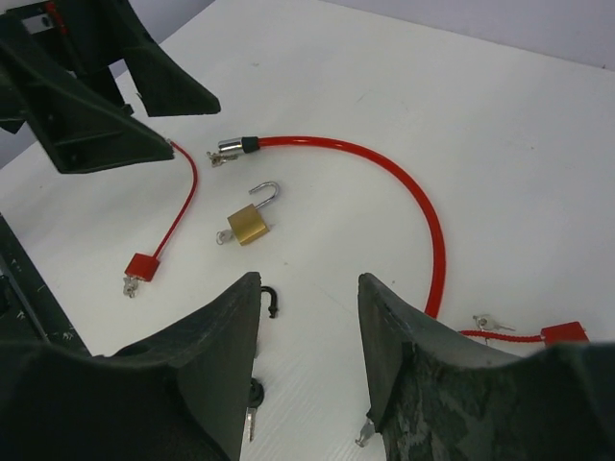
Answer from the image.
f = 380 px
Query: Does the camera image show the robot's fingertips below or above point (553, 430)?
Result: Above.
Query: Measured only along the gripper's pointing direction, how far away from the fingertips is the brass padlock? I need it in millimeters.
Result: 234 millimeters.
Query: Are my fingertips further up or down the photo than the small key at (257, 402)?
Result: Up.
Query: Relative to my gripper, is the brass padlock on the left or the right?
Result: Left.
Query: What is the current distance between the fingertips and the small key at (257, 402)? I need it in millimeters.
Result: 274 millimeters.
